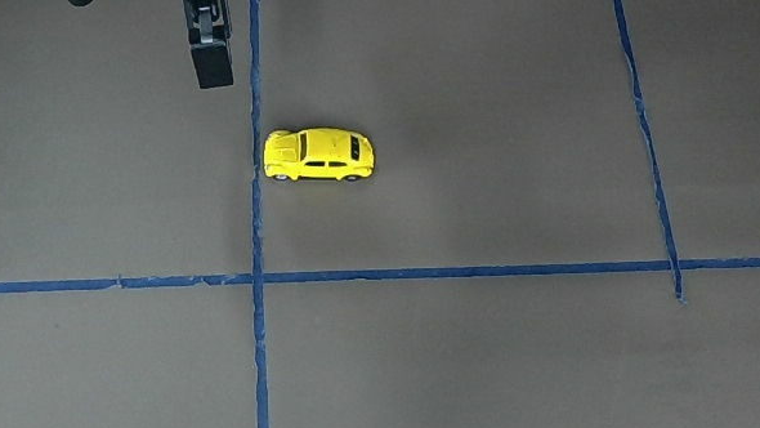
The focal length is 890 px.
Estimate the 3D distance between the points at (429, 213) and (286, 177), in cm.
14.5
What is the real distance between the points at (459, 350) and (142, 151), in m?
0.361
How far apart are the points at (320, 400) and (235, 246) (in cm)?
16.5
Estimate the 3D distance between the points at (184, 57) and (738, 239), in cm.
58.6
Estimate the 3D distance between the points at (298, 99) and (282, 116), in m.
0.026
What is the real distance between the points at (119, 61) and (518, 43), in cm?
42.5
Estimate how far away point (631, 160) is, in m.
0.904
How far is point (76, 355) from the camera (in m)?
0.800
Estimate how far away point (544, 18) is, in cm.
96.7
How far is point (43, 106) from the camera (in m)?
0.897
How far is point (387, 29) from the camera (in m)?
0.957
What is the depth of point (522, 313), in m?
0.834
